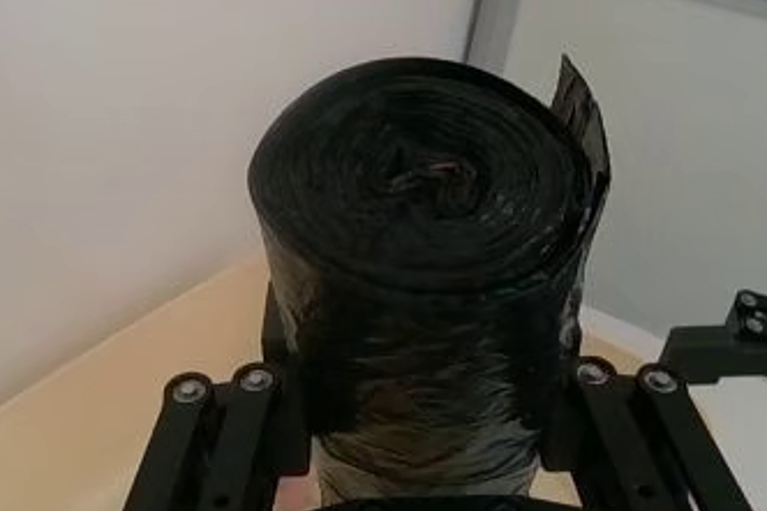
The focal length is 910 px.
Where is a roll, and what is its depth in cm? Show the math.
Position in the image: (426, 202)
Edge pixels: (273, 285), (580, 269)
Size in pixels = √((580 - 273)² + (285 - 269)²) = 307 px
Actual size ≈ 4.7 cm
Depth = focal length · actual size / size in pixels = 910 · 4.7 / 307 = 13.9 cm
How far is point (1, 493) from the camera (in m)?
0.359
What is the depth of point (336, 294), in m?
0.132
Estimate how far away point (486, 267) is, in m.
0.129
